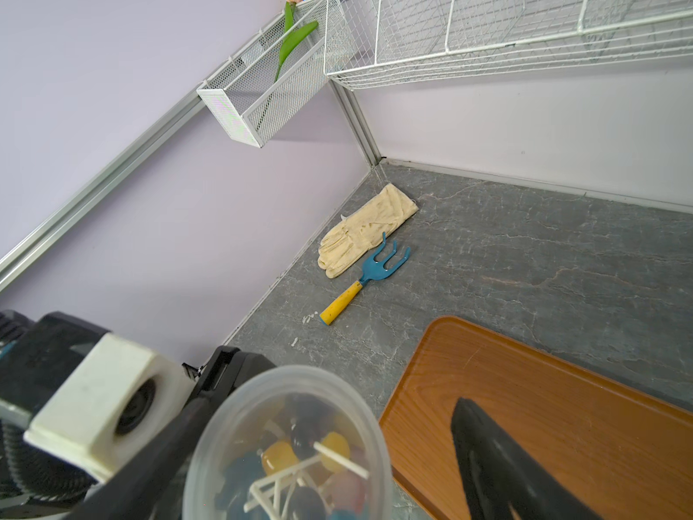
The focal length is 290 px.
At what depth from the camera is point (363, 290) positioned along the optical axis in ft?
1.902

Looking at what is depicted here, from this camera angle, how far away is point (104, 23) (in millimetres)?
431

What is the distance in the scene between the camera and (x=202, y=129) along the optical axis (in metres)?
0.558

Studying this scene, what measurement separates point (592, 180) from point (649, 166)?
7.2cm

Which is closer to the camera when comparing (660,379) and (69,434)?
(69,434)

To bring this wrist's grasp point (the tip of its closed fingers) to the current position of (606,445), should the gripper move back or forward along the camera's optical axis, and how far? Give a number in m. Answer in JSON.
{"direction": "forward", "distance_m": 0.225}

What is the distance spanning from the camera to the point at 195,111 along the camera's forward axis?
529mm

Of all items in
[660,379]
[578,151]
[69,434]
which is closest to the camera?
[69,434]

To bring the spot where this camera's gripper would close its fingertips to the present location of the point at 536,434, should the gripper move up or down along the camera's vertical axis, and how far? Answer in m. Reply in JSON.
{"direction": "down", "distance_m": 0.135}

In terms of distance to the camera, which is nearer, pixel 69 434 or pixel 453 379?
pixel 69 434

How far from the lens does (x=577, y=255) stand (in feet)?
1.447

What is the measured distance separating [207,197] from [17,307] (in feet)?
1.169

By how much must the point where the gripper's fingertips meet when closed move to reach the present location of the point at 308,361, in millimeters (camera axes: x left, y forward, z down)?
(68, 448, 127)

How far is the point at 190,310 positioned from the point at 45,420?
0.618 metres

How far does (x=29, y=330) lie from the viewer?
0.334ft

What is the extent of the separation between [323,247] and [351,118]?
331 mm

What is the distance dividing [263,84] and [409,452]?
0.655 m

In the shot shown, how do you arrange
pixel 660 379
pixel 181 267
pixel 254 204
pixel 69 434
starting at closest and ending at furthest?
pixel 69 434 → pixel 660 379 → pixel 181 267 → pixel 254 204

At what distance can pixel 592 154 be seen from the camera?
1.505 feet

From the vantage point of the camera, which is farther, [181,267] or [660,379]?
[181,267]

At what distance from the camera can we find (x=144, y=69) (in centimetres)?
47.8

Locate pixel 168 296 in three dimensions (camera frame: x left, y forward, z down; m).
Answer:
(0.385, 0.604, 0.072)

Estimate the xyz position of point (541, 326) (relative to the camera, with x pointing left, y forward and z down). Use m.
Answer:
(-0.260, 0.411, 0.083)

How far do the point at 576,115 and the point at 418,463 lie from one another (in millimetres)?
499

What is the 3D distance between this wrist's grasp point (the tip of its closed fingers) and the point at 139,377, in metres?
0.068

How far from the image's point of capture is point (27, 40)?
1.273ft

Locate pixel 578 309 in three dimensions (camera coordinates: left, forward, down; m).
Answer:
(-0.302, 0.403, 0.060)
